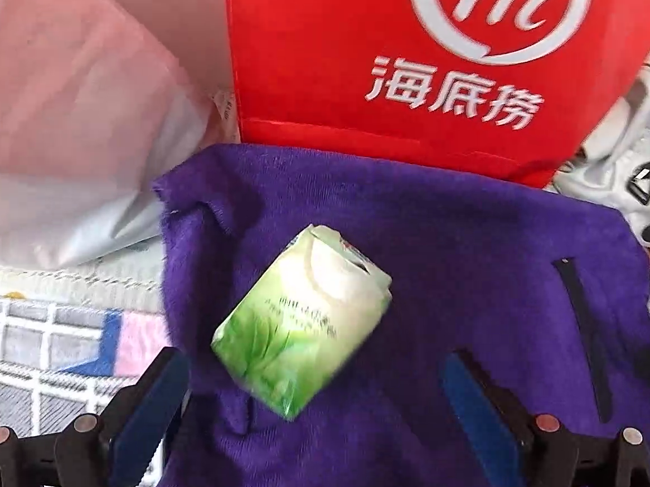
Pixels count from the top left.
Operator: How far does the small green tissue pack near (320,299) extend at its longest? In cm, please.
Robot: Approximately 8.1 cm.
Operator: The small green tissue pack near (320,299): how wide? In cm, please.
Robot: I'd estimate 5.4 cm.
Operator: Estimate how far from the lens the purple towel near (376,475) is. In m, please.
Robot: Depth: 0.143 m.
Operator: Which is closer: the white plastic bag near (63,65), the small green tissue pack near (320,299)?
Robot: It looks like the white plastic bag is nearer.
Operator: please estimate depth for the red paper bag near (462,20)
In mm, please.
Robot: 110 mm, roughly.
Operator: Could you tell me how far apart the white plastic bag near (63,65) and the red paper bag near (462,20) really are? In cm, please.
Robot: roughly 15.9 cm
